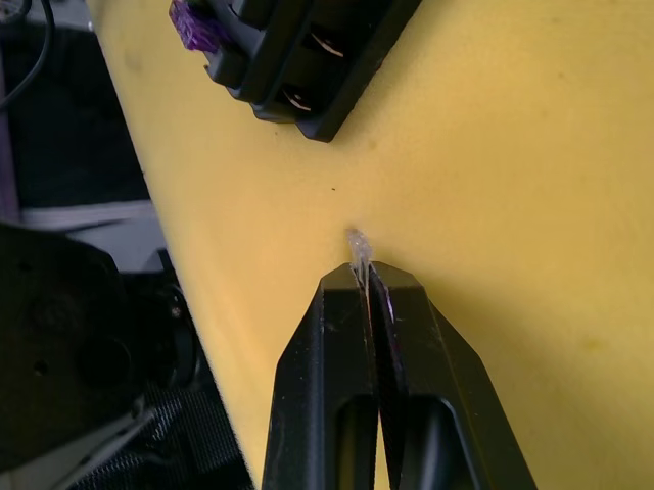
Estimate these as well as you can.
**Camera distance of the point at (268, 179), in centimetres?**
13.1 centimetres.

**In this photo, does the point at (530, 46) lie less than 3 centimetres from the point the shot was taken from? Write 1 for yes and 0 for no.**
0

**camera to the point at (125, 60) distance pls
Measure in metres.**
0.229 metres.

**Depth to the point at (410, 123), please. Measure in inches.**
3.6 inches.

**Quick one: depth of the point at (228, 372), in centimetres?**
16.1 centimetres.

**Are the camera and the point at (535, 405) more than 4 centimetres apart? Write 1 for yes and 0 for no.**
1

